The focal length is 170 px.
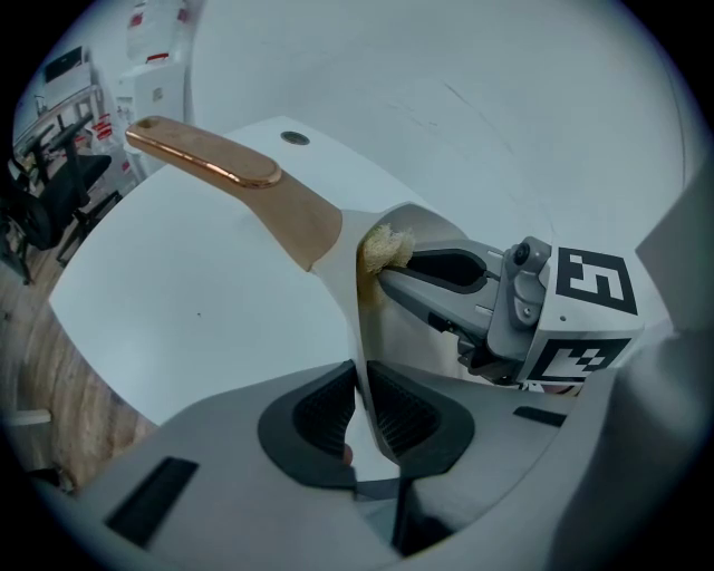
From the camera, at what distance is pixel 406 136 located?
46.3 cm

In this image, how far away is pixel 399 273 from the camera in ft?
0.448

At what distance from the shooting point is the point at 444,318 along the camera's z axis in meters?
0.112

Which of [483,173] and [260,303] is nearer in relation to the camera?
[260,303]

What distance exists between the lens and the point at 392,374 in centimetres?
8.9

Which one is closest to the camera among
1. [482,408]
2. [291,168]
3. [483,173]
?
[482,408]

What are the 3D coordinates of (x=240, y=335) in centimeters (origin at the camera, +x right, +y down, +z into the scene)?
(-10.8, 4.9, 13.4)

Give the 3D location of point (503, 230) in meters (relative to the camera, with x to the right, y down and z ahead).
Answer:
(0.681, -0.245, 0.627)

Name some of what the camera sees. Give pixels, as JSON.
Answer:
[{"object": "handle", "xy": [213, 162]}]

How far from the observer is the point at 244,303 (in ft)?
0.478

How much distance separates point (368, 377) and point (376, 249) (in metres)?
0.089

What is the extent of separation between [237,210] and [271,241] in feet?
0.215

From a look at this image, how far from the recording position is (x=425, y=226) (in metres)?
0.199

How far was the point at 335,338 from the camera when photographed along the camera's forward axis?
174 mm

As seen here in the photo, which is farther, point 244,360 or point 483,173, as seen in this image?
point 483,173

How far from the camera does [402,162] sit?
0.539 meters

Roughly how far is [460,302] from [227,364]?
0.644 feet

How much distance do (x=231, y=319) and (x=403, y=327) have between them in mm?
190
